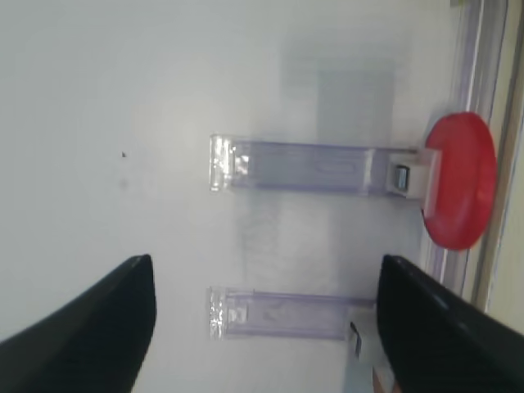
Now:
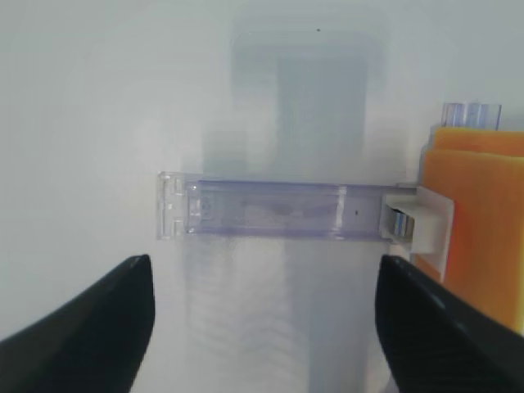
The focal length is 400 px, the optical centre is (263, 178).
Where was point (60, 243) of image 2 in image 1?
out of view
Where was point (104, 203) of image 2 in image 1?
out of view
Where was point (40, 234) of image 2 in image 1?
out of view
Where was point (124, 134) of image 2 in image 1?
out of view
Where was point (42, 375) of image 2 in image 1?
on the gripper
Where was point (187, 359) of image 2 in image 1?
[238, 96]
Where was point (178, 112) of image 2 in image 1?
out of view
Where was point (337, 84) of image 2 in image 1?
out of view
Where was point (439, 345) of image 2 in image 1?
on the gripper
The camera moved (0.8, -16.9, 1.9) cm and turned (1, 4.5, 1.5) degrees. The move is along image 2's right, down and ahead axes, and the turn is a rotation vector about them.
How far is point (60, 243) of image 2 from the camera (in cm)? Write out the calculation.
In image 1: out of view, so can't triangulate
Depth ≈ 24.3 cm
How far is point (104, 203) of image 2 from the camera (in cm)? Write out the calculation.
In image 1: out of view, so can't triangulate
Depth ≈ 24.0 cm
